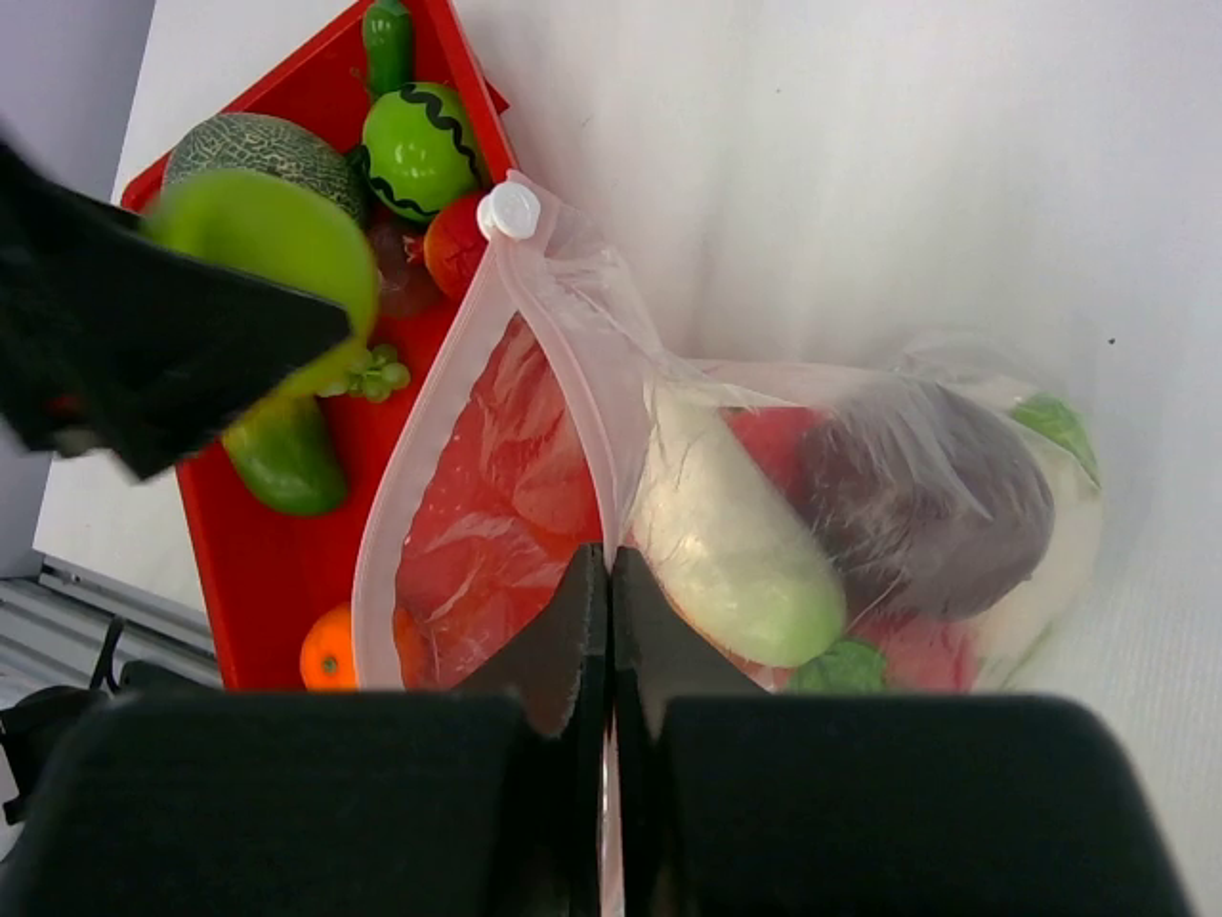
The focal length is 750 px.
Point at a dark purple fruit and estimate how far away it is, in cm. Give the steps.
Location: (930, 507)
Edge pixels: (867, 390), (984, 609)
Apparent span = √((984 − 867)² + (609 − 390)²) = 248 px
Physical span ≈ 9.5 cm
Depth = focal length × physical span ÷ apparent span = 750 × 9.5 ÷ 248 = 28.7 cm
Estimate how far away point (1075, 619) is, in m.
0.35
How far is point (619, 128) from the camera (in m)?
0.47
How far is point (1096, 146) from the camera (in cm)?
37.1
